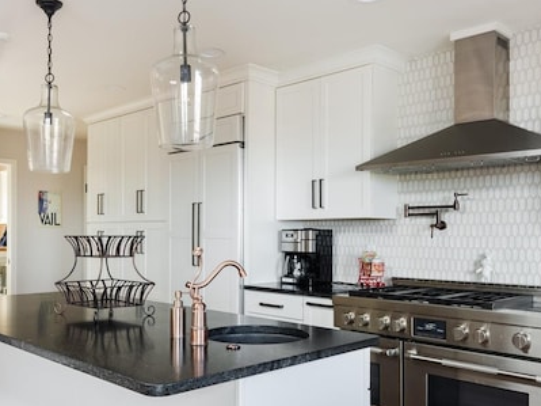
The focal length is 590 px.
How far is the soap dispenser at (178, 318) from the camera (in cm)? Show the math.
Opposite edges: (178, 290), (177, 340)
Real size ≈ 15.8 cm
Size in the image = sqrt((178 - 177)^2 + (340 - 290)^2) = 50 px
Distance = focal length * real size / size in the image = 590 * 15.8 / 50 = 186.4 cm
